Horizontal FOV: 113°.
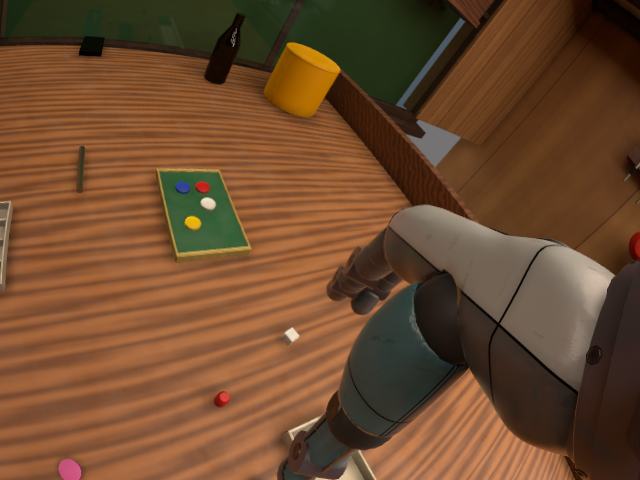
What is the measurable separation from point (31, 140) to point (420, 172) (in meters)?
0.952

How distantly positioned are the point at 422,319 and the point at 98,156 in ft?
1.965

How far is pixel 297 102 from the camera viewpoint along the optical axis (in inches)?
34.82

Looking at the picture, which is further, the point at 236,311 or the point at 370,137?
the point at 370,137

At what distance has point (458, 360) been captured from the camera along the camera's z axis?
88 mm

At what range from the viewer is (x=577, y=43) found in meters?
1.579

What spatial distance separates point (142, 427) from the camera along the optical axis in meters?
0.278

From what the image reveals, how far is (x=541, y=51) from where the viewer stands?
5.401 ft

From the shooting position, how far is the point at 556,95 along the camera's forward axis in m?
1.820

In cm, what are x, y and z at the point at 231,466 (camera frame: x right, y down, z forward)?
(-10.1, 25.9, 29.8)

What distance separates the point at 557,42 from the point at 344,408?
108.35 inches

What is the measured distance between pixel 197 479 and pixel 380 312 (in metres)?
0.328

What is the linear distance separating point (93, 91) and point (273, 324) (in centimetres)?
66.1

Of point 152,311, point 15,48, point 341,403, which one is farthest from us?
point 15,48

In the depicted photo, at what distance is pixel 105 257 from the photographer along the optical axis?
0.380 m

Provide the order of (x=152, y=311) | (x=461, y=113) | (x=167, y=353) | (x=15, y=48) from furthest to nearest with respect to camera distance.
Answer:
(x=461, y=113) > (x=15, y=48) > (x=152, y=311) > (x=167, y=353)

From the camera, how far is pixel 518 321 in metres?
0.065

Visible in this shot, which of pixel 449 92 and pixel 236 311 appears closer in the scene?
pixel 236 311

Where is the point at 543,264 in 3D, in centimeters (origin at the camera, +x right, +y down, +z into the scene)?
(5.5, 0.6, 6.7)

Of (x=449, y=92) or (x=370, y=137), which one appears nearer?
(x=370, y=137)

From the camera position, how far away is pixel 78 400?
256 millimetres

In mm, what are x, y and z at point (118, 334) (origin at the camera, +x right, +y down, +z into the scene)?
(-245, 115, 330)

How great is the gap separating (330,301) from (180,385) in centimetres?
28.3
